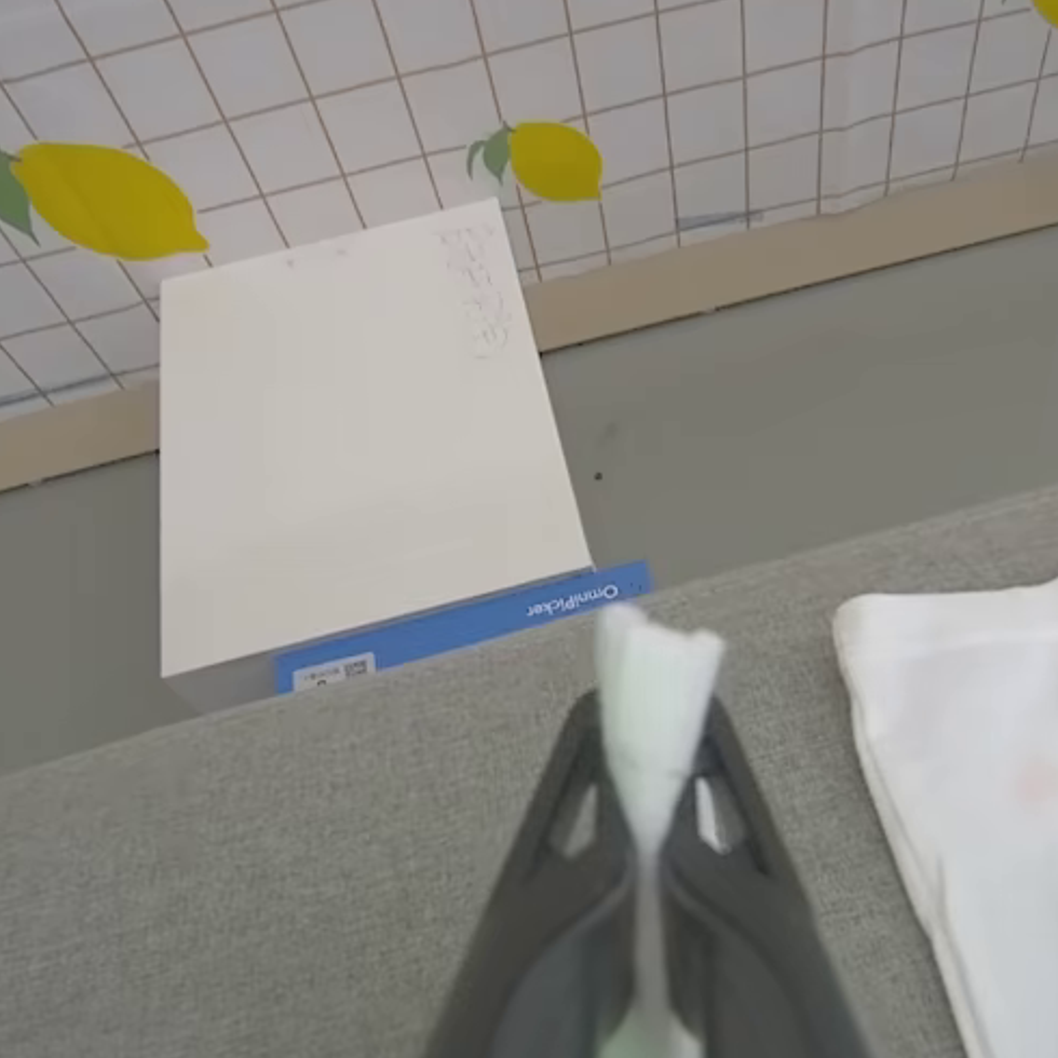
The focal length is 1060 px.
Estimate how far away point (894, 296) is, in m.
0.779
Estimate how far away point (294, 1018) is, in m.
0.223
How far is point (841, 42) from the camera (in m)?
0.625
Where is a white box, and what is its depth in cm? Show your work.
Pixel: (365, 482)
Edges: (161, 502), (547, 401)
Apparent span = √((547 − 161)² + (502 − 401)²) = 399 px
Physical span ≈ 22.1 cm
Distance = focal length × physical span / apparent span = 1060 × 22.1 / 399 = 58.7 cm
